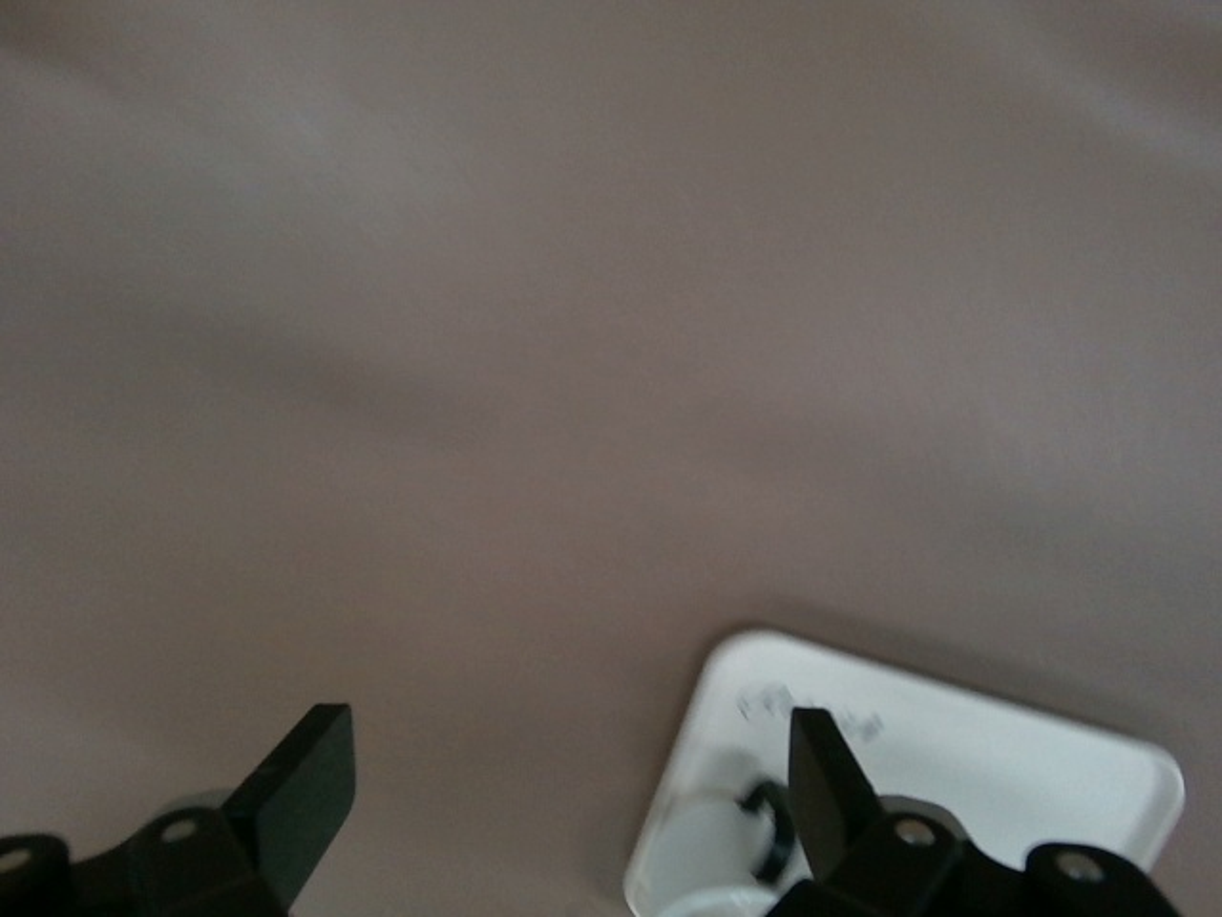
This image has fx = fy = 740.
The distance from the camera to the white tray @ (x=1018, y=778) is forty-six centimetres.
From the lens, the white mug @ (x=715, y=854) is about forty centimetres away.
